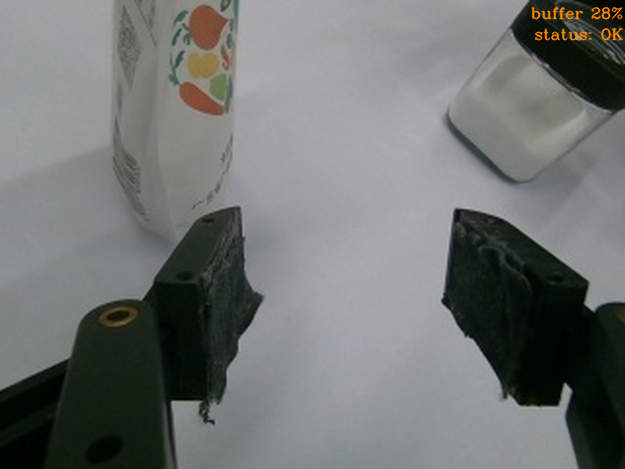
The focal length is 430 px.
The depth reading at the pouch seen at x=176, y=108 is 0.13 m.
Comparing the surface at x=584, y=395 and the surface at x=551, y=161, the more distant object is the surface at x=551, y=161.
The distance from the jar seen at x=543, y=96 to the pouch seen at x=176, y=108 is 0.19 m.
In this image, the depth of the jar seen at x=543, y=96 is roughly 0.23 m.
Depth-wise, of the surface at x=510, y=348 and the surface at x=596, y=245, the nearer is the surface at x=510, y=348.
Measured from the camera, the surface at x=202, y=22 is 0.13 m away.
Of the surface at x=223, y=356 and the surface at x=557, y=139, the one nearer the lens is the surface at x=223, y=356.
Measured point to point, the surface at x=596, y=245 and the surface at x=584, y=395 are 0.23 m apart.
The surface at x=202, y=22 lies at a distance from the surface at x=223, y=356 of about 0.10 m.
